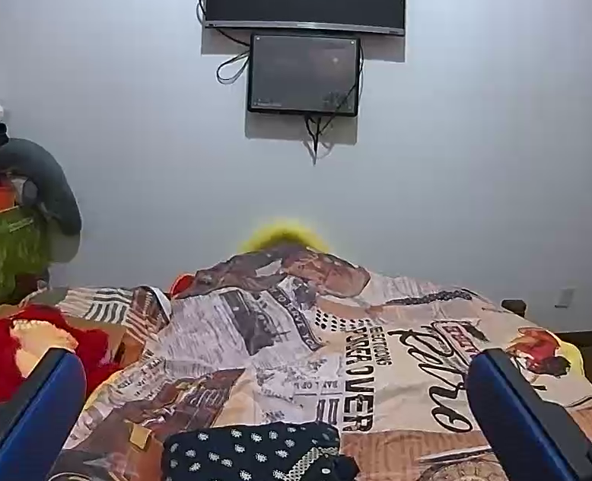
Prompt: Camera distance of pixel (207, 169)? Tell me briefly.
Response: Maybe 175 cm.

Prompt: I'm trying to figure out how much farther back pixel (331, 34) is than pixel (17, 336). Any idea? Tell me briefly.
Response: It's 90 cm farther away.

Prompt: How far away from the viewer does pixel (559, 129) sit? Tell me briefly.
Response: It's roughly 169 cm from the lens.

Prompt: How far apart, point to point, are pixel (17, 336) and pixel (271, 323)? Tell me briefly.
Response: Around 47 cm, point to point.

Prompt: distance camera pixel (22, 14)
Tell me briefly.
Response: Roughly 158 cm from the viewpoint.

